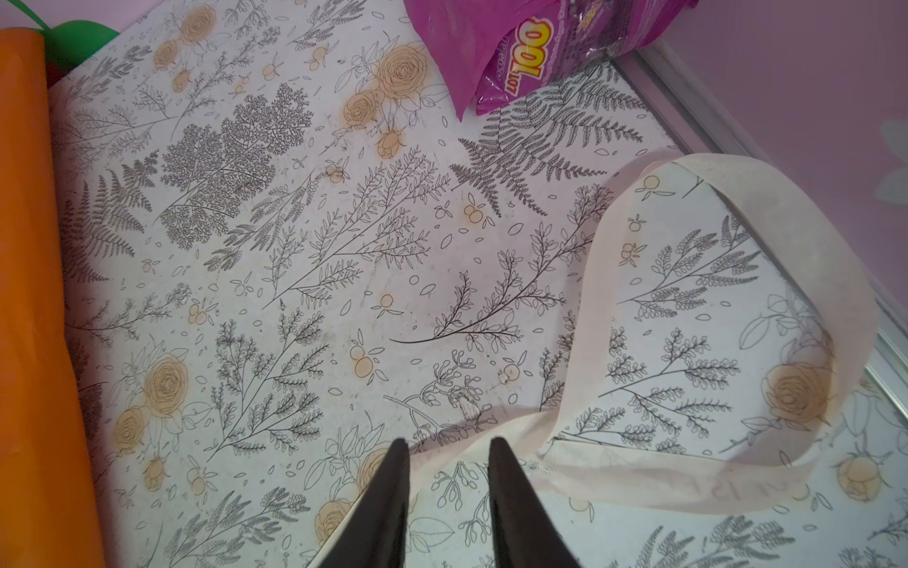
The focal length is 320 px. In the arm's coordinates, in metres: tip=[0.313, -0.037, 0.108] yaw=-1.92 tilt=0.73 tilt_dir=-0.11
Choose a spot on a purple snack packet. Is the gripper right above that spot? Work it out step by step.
Purple snack packet: at (502, 46)
Going straight down, the gripper lands at: (479, 407)
Gap right in the picture ≈ 0.024 m
Gap up in the picture ≈ 0.181 m
Picture right, in the arm's axes = (cos(yaw), sin(yaw)) = (cos(-1.92), sin(-1.92)) = (-0.342, -0.940)
Picture up, in the arm's axes = (-sin(yaw), cos(yaw)) = (0.940, -0.342)
Move = gap right × picture right + gap up × picture up = 0.024 × (-0.342, -0.940) + 0.181 × (0.940, -0.342) = (0.162, -0.084) m
Target = tip + move = (0.313, -0.037) + (0.162, -0.084) = (0.475, -0.121) m
Distance to move = √(0.162² + (-0.084)²) = 0.182 m
Lined up (within 0.02 m)? 0.182 ≥ 0.02, so no
